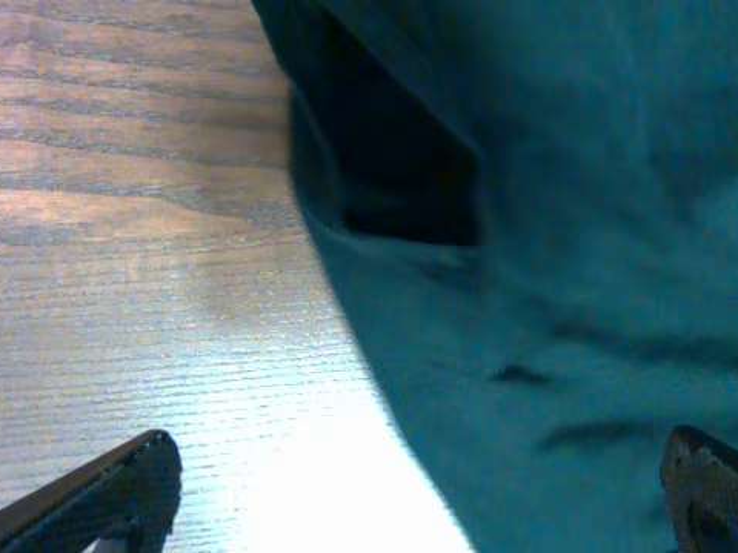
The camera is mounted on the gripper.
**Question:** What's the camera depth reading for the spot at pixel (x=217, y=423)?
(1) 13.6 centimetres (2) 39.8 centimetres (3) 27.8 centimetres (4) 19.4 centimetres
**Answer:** (4)

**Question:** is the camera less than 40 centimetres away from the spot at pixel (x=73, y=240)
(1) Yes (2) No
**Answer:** (1)

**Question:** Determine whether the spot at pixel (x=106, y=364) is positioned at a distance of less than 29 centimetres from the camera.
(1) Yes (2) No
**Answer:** (1)

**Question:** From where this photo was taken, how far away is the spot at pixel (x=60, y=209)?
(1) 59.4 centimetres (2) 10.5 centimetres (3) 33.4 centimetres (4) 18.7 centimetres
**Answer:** (4)

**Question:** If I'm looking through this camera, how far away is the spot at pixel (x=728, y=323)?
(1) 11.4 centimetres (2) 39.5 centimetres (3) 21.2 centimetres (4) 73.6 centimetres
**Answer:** (3)

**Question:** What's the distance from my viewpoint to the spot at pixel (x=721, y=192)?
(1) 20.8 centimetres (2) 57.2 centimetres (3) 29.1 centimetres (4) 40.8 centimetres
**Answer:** (1)

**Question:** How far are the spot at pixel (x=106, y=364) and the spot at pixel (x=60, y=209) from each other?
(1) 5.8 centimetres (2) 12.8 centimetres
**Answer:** (1)

